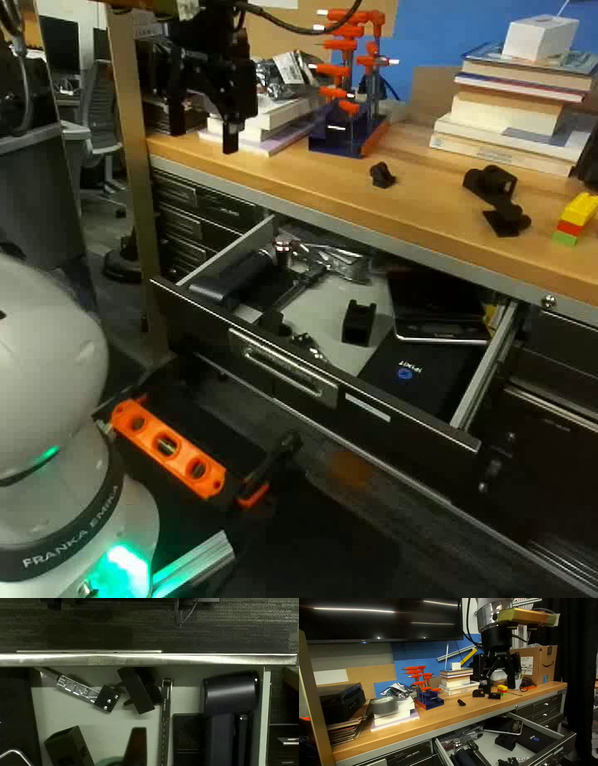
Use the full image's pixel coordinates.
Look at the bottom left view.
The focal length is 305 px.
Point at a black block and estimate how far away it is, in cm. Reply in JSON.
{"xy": [69, 751], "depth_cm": 45.9}
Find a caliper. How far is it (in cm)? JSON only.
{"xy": [165, 728], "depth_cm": 50.0}
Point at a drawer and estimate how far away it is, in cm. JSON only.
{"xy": [154, 660], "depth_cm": 41.4}
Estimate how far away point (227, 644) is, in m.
1.286
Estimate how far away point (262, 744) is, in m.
0.458
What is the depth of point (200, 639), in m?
1.279
